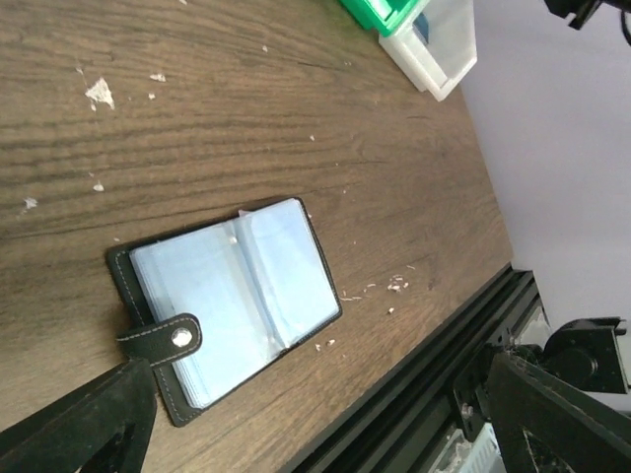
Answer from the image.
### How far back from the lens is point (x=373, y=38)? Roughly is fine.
About 48 centimetres

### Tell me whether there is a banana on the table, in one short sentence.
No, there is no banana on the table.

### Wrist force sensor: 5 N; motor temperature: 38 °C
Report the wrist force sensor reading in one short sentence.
The wrist force sensor reads 5 N.

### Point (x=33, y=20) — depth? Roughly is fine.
About 21 centimetres

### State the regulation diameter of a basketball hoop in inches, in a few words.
18 inches

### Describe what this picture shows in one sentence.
A black card holder with clear plastic sleeves and a snap strap lies on a worn brown wood-grain table, with a green and white plastic container near the top edge and gripper parts at the bottom.

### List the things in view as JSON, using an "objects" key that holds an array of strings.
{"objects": ["black card holder with clear sleeves", "brown wood-grain table", "green and white plastic container", "black gripper fingers", "black rail along the table edge"]}

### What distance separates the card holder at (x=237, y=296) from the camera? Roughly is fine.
About 25 centimetres

